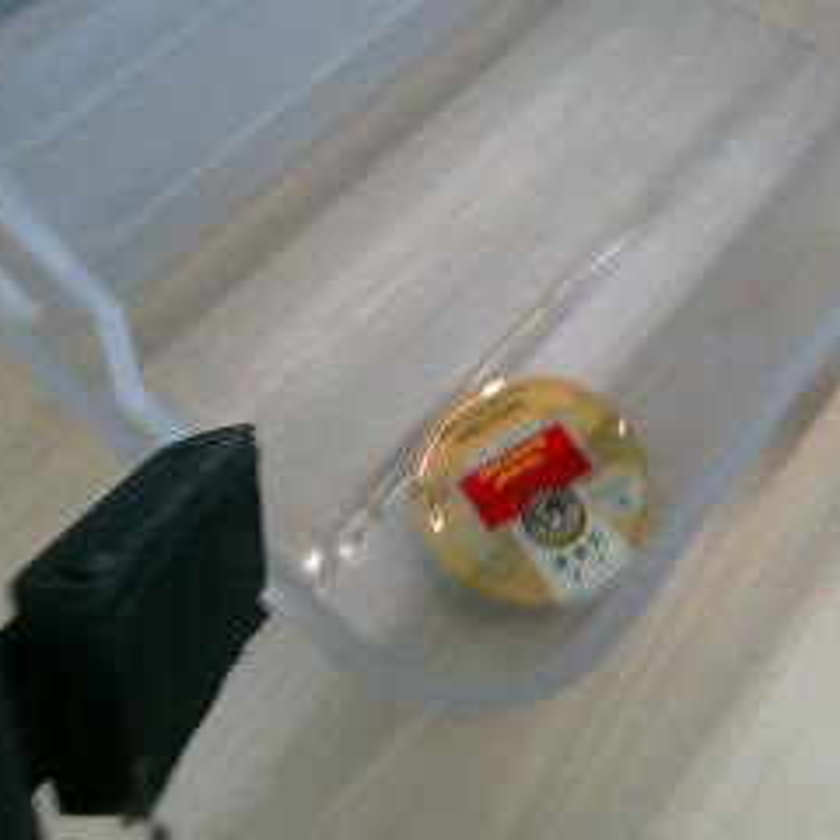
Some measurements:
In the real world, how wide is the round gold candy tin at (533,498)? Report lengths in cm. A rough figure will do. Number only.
7
